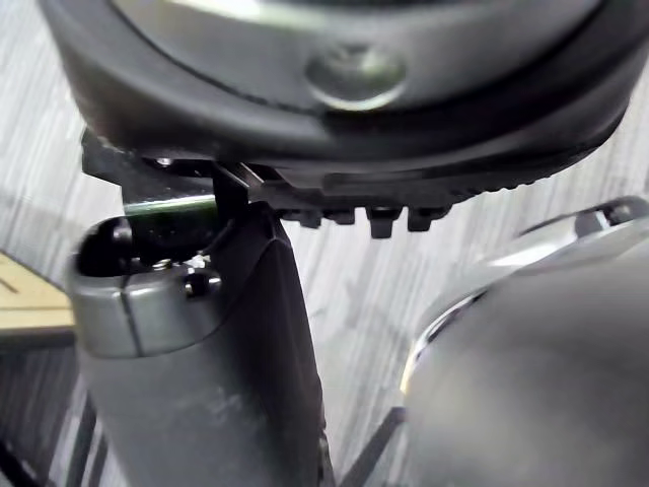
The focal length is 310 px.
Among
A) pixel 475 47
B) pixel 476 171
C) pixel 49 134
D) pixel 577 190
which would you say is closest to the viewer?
pixel 475 47

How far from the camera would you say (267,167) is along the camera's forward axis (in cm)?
6.7

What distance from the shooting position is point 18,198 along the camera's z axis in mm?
987

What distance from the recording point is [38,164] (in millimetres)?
1020

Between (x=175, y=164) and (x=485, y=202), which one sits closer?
(x=175, y=164)

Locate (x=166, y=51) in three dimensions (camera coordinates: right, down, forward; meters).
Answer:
(-0.024, -0.029, 0.044)

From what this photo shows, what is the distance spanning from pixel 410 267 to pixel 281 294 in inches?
24.43

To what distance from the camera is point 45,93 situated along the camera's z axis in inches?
39.59

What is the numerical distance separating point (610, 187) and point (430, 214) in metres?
0.693

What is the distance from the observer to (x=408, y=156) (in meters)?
0.055

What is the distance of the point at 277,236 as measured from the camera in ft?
0.236

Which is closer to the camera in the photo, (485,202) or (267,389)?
(267,389)

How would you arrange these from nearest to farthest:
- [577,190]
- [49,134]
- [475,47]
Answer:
[475,47] → [577,190] → [49,134]

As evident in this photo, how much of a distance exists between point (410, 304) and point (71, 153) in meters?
1.123

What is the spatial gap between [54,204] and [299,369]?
4.243 ft

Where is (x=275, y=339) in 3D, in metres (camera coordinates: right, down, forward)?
(-0.012, 0.020, 0.066)

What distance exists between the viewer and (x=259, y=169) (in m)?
0.067

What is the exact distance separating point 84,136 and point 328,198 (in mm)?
53

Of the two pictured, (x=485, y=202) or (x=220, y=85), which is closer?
(x=220, y=85)

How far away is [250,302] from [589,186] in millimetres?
739

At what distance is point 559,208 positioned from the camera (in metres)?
0.592

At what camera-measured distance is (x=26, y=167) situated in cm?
101.7

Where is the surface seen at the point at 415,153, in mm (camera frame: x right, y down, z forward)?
(15, -17, 55)
